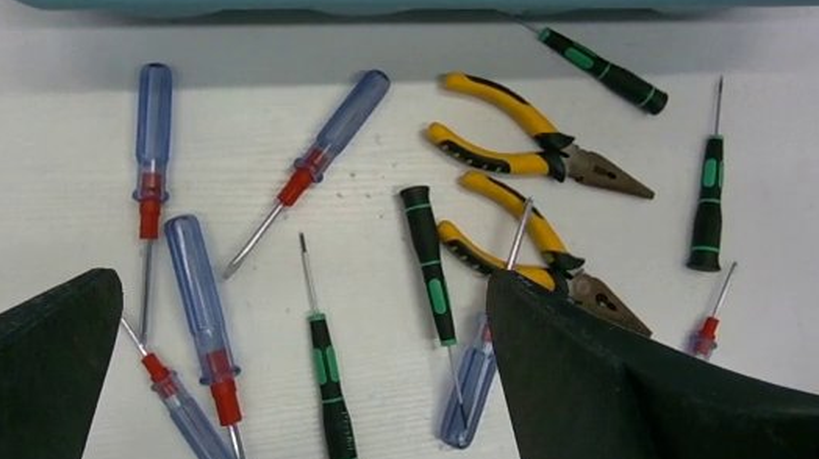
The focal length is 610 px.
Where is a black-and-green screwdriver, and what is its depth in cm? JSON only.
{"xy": [705, 238], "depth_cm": 41.0}
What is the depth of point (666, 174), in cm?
42.3
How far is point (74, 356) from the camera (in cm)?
12.4
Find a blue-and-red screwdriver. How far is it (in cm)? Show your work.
Position in the image: (372, 86)
Opposite edges: (224, 278), (383, 74)
Apparent span = sqrt((383 - 224)**2 + (278 - 74)**2) = 259 px
Physical span ~ 15.8 cm
Distance from the camera = focal length * physical span / apparent span = 610 * 15.8 / 259 = 37.2 cm
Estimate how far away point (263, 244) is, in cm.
36.5
